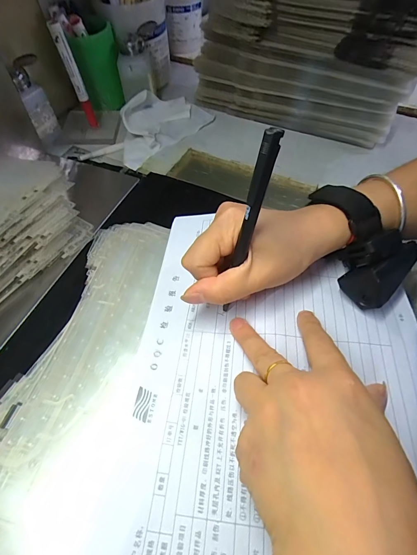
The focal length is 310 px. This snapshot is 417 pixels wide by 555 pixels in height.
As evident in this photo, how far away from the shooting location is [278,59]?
1.529 ft

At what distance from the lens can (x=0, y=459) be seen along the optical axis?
0.231 m

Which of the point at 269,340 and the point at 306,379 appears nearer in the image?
the point at 306,379

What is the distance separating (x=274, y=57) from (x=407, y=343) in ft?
1.464

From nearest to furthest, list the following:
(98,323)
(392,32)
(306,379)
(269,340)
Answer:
(306,379)
(269,340)
(98,323)
(392,32)

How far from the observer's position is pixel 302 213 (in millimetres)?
243

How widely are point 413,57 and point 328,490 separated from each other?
0.481 metres

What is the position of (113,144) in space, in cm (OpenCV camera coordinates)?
(-15.2, -21.2, 50.2)

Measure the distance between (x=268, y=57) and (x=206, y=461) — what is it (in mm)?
532

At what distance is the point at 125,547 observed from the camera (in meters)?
0.163

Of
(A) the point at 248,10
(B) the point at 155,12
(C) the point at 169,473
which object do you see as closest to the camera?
(C) the point at 169,473

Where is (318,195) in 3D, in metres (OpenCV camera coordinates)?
(0.089, -0.066, 0.253)

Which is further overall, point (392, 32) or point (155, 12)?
point (155, 12)

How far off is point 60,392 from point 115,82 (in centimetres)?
50.4

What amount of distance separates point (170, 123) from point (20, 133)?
0.760 ft

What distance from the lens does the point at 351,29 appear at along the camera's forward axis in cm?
38.9

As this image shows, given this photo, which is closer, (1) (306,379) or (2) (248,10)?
(1) (306,379)

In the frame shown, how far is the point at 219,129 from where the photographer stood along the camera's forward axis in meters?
0.534

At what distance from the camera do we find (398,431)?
19.9 centimetres

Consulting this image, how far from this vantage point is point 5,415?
249mm

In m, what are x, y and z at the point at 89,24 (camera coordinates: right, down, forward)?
(-0.190, -0.407, 0.504)

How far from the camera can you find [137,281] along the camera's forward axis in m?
0.323

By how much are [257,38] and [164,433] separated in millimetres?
526
